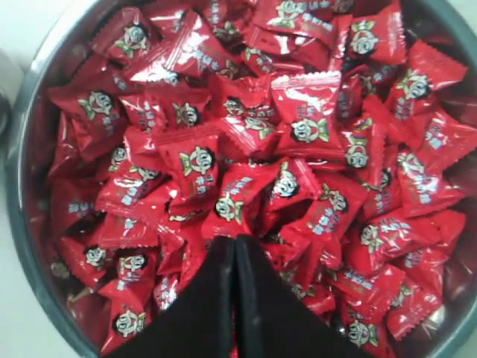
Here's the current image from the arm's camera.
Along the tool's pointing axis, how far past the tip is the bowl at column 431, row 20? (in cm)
about 7.3 centimetres
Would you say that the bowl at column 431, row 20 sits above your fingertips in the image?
yes
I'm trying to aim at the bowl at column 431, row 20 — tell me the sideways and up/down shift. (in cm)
8.7 centimetres right, 7.4 centimetres up
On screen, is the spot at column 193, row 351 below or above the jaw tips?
below
